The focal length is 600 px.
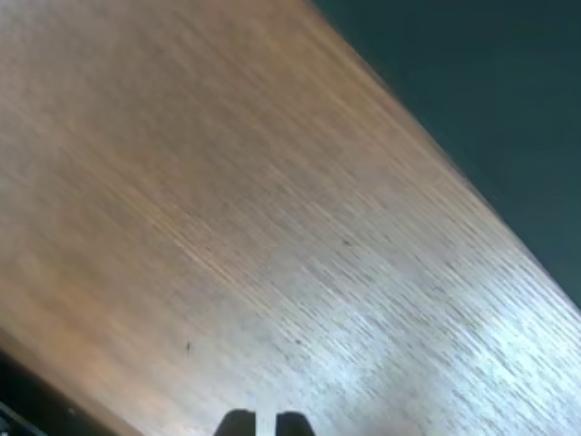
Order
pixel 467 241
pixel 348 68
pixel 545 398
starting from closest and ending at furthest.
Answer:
pixel 348 68, pixel 467 241, pixel 545 398

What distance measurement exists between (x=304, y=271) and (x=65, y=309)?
130 mm

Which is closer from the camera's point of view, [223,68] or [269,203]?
[223,68]

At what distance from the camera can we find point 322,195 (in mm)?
218

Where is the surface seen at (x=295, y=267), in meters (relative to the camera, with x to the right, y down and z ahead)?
(0.001, 0.020, 0.238)

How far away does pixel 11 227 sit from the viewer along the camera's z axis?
0.888 ft

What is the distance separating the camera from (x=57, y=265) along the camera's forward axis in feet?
0.904

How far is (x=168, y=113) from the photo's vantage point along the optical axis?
217 millimetres

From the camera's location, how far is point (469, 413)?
0.252m

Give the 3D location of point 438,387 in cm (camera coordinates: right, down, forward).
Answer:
(6.1, 7.0, 24.9)

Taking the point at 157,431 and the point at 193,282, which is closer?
the point at 193,282

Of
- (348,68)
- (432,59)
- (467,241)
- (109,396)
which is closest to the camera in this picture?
(432,59)

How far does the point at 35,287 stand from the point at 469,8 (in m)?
0.256

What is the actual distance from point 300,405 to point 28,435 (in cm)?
16.4

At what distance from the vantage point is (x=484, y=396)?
9.64 inches

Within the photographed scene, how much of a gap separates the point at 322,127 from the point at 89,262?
0.131m

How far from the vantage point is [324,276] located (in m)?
0.236

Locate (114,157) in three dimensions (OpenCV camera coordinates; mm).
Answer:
(-70, -24, 234)

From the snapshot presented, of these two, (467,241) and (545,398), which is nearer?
(467,241)

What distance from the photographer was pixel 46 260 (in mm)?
275

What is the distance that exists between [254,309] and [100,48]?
12.1 cm

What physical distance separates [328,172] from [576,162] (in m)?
0.115

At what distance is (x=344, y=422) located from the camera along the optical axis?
0.905 feet
